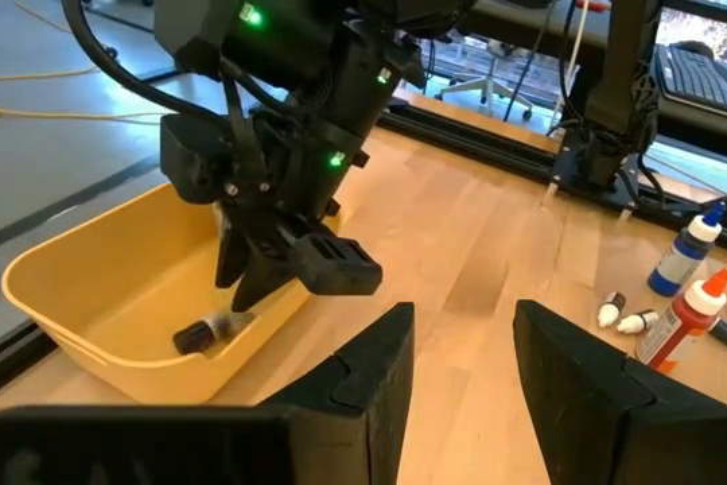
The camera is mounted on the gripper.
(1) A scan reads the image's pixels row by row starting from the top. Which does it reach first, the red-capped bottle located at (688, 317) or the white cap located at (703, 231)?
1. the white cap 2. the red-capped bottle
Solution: 1. the white cap
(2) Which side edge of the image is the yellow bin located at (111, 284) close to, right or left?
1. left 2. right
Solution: 1. left
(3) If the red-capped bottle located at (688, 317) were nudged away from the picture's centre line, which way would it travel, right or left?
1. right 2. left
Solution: 1. right
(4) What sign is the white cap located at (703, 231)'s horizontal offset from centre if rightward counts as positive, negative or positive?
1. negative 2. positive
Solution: 2. positive
